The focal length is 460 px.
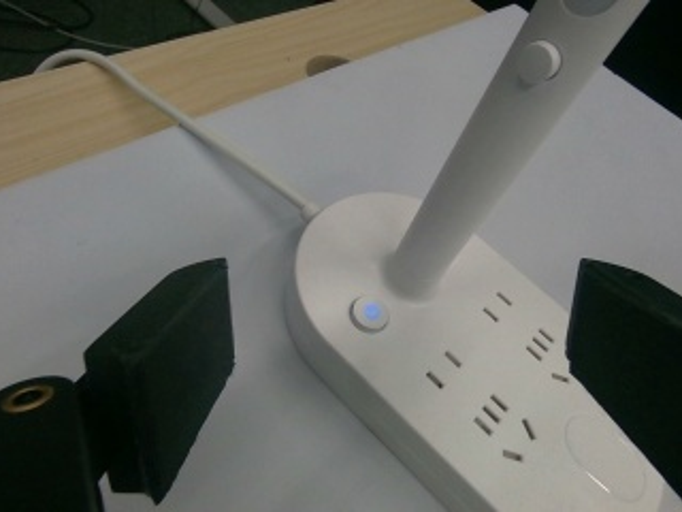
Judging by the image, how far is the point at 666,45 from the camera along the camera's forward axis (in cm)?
49.3

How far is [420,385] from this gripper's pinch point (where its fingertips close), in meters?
0.077

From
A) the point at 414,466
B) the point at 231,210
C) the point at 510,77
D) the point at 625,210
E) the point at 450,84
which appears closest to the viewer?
the point at 510,77

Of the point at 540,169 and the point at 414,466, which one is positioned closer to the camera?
the point at 414,466

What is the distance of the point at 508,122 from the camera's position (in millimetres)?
125

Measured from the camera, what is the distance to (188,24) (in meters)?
1.476

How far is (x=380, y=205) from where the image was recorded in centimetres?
22.3

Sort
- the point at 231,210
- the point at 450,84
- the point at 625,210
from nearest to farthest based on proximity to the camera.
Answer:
the point at 231,210, the point at 625,210, the point at 450,84

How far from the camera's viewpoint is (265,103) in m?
0.292

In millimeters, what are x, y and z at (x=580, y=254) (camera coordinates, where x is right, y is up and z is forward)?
(150, 1, 283)

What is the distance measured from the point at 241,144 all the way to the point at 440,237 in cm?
15.0

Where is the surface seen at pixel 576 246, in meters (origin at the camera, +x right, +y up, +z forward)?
(0.149, 0.006, 0.286)

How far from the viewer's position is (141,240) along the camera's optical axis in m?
0.217

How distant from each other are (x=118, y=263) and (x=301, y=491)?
0.124 meters

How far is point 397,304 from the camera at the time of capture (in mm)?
193

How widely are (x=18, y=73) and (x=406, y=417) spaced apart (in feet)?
4.733

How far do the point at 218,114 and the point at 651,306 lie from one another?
255 mm

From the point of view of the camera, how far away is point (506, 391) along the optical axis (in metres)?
0.182

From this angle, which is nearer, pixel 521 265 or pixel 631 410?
pixel 631 410

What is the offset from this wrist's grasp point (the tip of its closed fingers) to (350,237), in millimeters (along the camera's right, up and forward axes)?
(-9, 16, 95)

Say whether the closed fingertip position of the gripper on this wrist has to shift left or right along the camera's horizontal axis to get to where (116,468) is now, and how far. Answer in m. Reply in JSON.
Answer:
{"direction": "left", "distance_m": 0.046}

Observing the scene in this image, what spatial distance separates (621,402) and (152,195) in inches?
8.53

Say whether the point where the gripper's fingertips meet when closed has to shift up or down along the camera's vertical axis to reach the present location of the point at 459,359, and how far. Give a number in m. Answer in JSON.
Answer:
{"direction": "down", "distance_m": 0.034}

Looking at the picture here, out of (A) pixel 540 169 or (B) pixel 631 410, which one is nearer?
(B) pixel 631 410

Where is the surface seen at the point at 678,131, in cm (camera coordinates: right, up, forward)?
(30.7, 11.3, 40.6)

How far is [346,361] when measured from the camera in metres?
0.175
